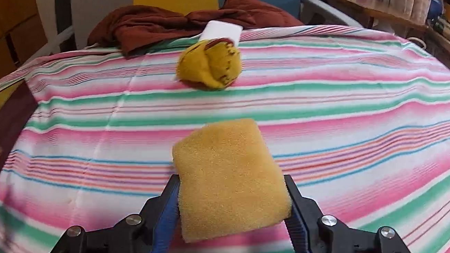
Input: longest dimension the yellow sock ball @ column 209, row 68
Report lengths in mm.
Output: 77
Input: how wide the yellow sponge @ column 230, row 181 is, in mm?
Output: 53
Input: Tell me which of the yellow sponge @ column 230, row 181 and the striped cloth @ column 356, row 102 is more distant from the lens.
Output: striped cloth
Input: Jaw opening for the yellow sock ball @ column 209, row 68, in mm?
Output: 54
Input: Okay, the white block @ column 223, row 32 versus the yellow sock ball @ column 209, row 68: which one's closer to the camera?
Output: yellow sock ball
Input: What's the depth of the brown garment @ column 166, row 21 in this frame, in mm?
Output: 350
